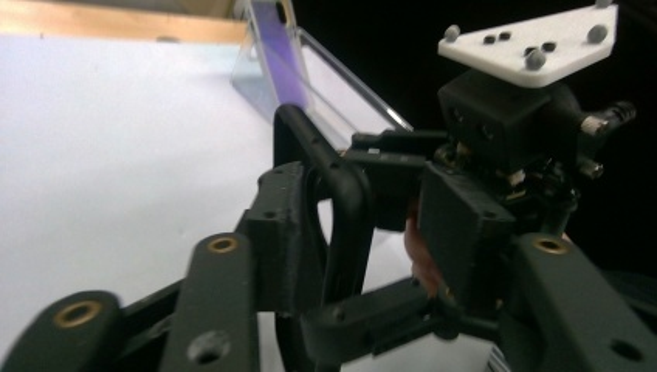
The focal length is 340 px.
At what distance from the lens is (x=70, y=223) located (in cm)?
21.9

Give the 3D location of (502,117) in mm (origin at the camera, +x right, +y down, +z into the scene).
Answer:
(66, -26, 128)

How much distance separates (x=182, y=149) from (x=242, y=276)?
279 millimetres

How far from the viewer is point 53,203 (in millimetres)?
223

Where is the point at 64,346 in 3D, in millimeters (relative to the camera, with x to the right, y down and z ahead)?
(-38, 23, 48)

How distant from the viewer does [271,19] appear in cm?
39.8

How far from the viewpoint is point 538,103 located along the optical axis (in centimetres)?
12.4

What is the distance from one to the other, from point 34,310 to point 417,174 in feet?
0.710

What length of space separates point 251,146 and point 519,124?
0.278 metres

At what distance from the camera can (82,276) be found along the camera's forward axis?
0.663 feet

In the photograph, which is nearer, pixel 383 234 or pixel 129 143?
pixel 129 143

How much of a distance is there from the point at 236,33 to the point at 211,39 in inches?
2.59

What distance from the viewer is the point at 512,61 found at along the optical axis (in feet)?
0.401

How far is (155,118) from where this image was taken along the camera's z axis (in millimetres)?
318

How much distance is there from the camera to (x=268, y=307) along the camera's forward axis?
77mm

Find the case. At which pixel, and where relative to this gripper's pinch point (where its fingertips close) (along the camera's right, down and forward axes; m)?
(341, 202), offset (-0.005, 0.004, 0.012)

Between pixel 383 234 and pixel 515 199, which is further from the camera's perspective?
pixel 383 234

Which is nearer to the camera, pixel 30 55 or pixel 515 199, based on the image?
pixel 515 199
